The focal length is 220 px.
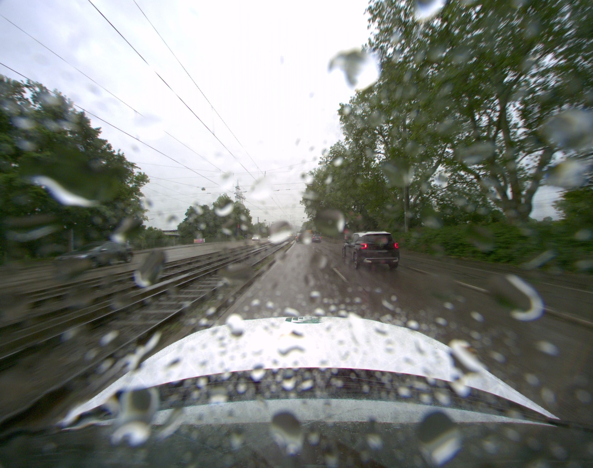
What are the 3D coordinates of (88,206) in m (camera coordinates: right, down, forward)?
(-19.64, -2.38, 20.56)

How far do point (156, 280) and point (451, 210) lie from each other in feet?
58.6

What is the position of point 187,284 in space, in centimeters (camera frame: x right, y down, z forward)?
(-410, 184, 802)

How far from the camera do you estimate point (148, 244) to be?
3601cm

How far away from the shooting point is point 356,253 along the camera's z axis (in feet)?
28.7

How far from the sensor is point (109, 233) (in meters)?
25.5

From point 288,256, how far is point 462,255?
9.91 metres

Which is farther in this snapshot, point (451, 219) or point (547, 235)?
point (451, 219)

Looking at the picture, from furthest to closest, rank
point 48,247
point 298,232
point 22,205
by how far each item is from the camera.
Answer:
point 298,232 > point 48,247 > point 22,205

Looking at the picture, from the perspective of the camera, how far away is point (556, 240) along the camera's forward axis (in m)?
7.78

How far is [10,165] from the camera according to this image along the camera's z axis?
54.7 feet

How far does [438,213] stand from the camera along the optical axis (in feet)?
54.8

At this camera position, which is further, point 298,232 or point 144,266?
point 298,232

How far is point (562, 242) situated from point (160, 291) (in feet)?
43.7

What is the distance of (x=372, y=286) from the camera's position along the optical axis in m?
8.35

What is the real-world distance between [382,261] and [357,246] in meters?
1.08

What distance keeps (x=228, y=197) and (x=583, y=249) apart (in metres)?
76.0

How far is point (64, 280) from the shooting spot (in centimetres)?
920

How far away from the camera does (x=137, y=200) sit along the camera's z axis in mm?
33472

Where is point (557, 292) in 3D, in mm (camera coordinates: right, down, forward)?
(5849, 1348, 5047)

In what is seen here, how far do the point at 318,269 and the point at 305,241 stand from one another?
30.4m

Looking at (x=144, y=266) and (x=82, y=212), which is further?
(x=82, y=212)

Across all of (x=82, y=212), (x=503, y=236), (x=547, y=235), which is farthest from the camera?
(x=82, y=212)
